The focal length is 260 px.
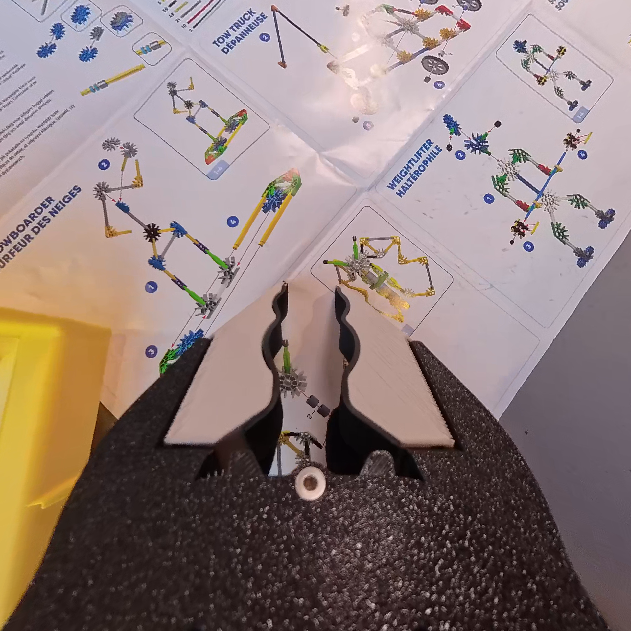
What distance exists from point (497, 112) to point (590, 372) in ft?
0.575

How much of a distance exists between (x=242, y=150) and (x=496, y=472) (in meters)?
0.190

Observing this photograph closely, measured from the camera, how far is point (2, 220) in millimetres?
147

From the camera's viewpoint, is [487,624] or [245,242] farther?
[245,242]

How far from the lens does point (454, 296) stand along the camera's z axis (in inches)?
6.27

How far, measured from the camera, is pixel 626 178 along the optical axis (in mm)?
175

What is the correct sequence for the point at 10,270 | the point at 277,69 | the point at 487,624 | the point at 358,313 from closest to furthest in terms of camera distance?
the point at 487,624 → the point at 358,313 → the point at 10,270 → the point at 277,69

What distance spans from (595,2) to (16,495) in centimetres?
42.5

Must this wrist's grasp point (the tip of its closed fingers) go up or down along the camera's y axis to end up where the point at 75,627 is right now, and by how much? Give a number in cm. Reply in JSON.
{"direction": "down", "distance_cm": 5.7}

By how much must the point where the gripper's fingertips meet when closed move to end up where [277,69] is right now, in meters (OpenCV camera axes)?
(-0.024, -0.143, 0.016)

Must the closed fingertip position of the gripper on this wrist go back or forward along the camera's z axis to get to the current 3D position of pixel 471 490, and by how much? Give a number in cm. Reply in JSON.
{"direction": "back", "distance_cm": 9.8}

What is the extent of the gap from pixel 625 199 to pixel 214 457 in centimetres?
27.5

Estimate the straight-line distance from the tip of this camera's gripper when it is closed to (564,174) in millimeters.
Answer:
181

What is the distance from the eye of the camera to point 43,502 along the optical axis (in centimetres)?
9.2

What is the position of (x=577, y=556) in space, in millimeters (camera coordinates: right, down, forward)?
(144, 133, 146)

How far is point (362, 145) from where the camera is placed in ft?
0.549

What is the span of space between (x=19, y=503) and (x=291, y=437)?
0.103 meters

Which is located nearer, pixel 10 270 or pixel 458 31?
pixel 10 270

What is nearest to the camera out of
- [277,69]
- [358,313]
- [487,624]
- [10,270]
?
[487,624]

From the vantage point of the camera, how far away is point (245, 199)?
15.8 cm

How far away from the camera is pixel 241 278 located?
153mm

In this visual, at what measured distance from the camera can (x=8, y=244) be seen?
0.146 m

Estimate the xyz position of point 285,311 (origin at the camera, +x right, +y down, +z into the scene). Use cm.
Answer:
(-1.5, -0.2, 13.0)

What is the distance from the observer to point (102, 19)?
0.163 metres

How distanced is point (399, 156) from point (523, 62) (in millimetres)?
115

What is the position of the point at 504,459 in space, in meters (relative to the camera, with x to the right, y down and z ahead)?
(0.043, 0.033, 0.060)

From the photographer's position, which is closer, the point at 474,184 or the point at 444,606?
the point at 444,606
